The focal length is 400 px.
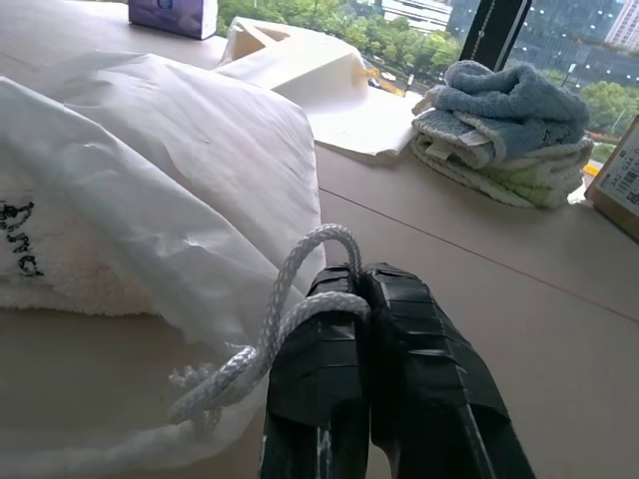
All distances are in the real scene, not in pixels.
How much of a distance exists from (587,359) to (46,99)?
246mm

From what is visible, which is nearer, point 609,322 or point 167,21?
point 609,322

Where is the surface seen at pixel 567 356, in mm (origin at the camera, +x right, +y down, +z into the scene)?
(122, 55, 188)

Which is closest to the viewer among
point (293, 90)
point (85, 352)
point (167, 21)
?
point (85, 352)

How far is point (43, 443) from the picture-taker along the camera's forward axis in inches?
4.36

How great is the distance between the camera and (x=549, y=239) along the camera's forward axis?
292 millimetres

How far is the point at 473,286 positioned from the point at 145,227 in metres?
0.18

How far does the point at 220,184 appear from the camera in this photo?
0.470 feet

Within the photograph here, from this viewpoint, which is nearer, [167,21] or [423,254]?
[423,254]

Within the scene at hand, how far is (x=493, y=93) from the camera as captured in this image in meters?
0.32

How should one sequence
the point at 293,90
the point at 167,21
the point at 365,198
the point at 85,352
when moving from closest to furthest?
the point at 85,352 < the point at 365,198 < the point at 293,90 < the point at 167,21

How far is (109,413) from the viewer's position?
0.394 feet

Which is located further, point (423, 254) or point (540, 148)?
point (540, 148)

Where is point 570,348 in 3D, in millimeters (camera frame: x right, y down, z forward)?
(127, 53, 194)

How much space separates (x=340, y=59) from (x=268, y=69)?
0.09 m

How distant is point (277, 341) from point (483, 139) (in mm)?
299

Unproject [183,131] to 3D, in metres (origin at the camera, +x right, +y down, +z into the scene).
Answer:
(-0.051, -0.043, 0.150)

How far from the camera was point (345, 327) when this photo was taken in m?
0.07

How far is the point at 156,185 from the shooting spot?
106 mm

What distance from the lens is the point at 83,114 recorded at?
13.2 centimetres

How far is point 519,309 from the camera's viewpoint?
0.21 meters

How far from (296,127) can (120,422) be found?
0.559 ft
